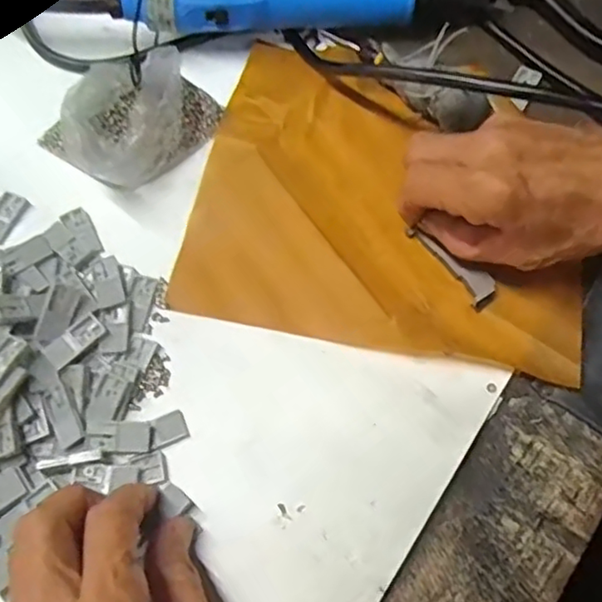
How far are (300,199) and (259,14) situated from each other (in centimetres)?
11.1

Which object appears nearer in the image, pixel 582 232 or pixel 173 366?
pixel 582 232

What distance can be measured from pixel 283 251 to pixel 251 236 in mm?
19

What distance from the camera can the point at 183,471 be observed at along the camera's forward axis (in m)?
0.275

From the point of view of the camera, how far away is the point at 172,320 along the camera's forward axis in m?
0.308

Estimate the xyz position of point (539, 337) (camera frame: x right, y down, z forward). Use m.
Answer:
(0.110, 0.017, 0.293)

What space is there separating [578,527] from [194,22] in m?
0.320

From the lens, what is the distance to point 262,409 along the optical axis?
28.5 centimetres

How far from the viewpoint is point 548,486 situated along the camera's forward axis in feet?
0.891

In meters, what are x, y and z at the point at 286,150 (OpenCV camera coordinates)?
(-0.008, -0.083, 0.351)

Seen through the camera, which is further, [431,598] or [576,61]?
[576,61]

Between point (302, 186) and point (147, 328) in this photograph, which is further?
point (302, 186)

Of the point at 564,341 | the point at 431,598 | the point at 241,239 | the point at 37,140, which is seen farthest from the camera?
the point at 37,140

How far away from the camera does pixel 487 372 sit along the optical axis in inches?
11.36

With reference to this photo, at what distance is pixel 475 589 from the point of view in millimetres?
255

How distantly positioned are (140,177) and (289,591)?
209mm

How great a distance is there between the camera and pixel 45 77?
0.377 metres

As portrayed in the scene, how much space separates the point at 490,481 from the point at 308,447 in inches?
3.13

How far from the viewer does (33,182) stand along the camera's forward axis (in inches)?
13.54

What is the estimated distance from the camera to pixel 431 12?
1.194 ft

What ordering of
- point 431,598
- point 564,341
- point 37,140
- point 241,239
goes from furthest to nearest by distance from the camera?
point 37,140 → point 241,239 → point 564,341 → point 431,598

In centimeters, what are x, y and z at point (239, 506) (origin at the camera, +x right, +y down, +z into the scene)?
(-2.6, 8.6, 26.6)

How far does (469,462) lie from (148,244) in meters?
0.188
